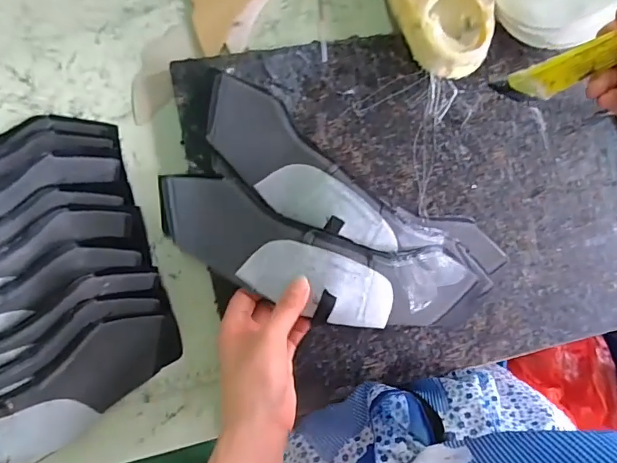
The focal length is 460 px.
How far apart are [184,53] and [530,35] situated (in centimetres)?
34.5

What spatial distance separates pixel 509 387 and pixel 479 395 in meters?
0.090

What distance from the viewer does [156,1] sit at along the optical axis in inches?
18.09

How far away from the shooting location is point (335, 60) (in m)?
0.455

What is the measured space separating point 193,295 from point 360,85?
27.1 cm

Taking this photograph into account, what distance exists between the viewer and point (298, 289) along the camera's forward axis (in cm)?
38.6

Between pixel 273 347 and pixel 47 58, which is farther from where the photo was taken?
pixel 47 58

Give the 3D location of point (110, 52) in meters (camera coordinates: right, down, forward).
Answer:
(-0.188, -0.172, 0.457)

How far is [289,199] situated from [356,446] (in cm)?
21.9

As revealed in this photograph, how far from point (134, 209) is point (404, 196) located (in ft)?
0.861

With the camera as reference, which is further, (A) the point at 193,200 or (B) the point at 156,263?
(B) the point at 156,263

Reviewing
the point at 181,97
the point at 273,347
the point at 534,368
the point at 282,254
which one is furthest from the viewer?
the point at 534,368

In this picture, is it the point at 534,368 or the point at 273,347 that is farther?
the point at 534,368

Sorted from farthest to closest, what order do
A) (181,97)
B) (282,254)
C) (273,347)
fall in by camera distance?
(181,97) → (282,254) → (273,347)

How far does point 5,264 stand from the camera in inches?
16.39

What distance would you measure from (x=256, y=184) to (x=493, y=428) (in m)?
0.296

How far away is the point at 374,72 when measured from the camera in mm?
459

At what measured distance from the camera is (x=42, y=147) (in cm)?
43.0

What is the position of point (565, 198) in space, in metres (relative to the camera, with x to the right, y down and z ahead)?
(0.284, -0.036, 0.486)

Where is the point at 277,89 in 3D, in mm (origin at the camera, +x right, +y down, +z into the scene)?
(-30, -138, 452)

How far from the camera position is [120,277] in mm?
430

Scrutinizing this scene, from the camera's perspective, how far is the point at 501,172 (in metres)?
0.477

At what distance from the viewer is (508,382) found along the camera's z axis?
1.575ft
